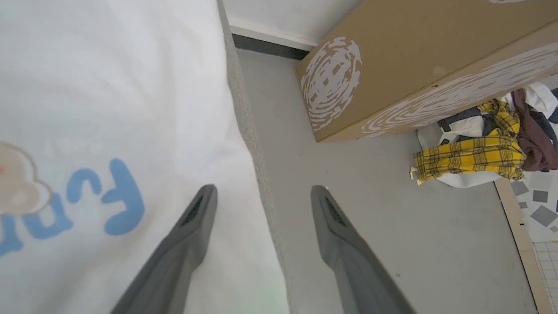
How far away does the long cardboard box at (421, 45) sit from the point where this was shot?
Approximately 0.501 m
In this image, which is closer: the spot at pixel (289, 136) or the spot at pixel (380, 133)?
The spot at pixel (289, 136)
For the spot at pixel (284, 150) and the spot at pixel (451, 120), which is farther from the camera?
The spot at pixel (451, 120)
